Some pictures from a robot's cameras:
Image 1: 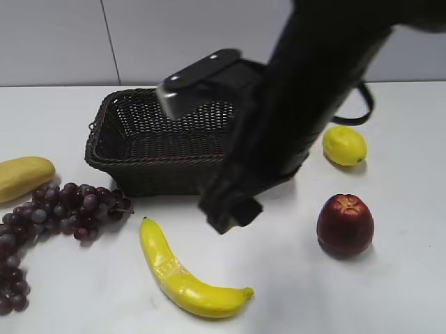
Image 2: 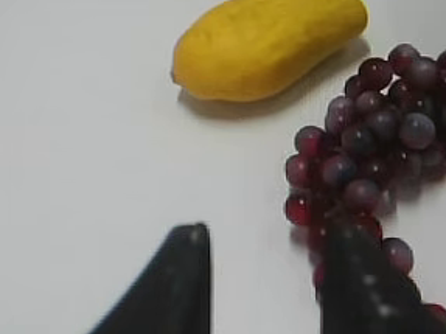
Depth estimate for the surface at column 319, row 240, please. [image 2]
36.8 cm
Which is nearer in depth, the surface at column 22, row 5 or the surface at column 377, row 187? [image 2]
the surface at column 377, row 187
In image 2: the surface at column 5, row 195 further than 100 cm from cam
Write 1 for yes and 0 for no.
0
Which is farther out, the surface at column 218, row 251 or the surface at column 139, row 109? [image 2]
the surface at column 139, row 109
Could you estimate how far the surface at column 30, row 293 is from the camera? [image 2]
37.9 cm
